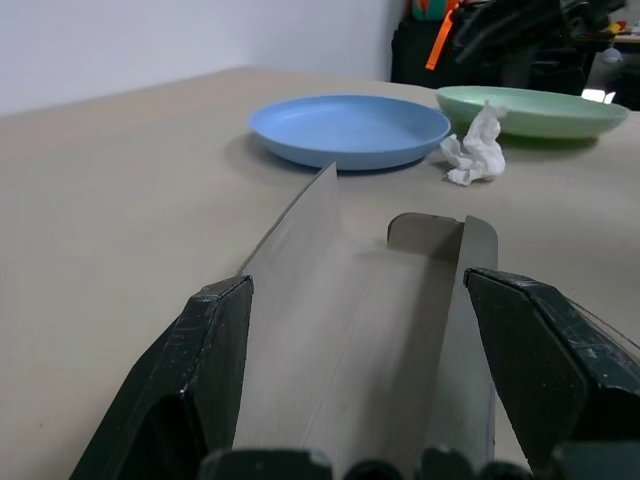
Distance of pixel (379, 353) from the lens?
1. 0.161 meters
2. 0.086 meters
1.
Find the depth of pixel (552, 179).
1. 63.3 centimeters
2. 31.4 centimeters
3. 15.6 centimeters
2.
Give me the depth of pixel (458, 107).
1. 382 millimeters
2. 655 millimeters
1.
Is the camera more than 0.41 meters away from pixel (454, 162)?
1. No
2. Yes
1.
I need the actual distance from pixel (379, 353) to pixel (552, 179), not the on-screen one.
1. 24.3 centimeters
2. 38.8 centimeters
1.
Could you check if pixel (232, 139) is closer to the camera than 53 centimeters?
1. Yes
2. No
1.
